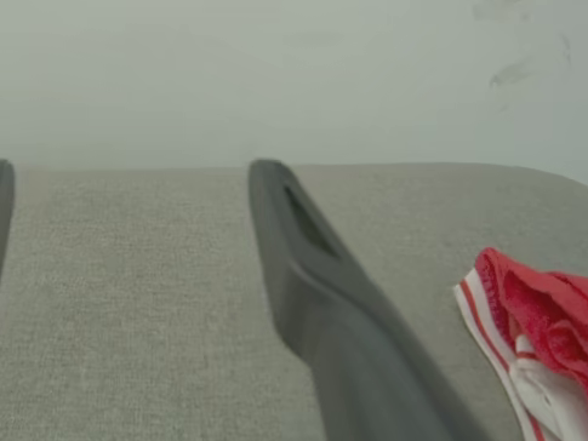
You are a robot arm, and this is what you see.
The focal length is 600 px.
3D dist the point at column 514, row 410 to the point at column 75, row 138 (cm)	50.4
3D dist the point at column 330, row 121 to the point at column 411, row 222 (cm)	27.1
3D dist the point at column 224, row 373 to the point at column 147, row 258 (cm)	10.2
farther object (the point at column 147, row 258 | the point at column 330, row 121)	point at column 330, row 121
